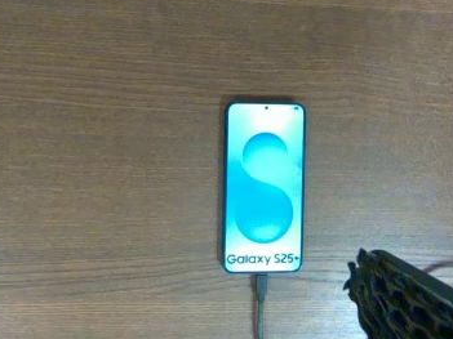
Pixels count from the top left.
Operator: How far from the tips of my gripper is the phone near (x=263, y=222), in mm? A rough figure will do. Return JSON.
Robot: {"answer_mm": 312}
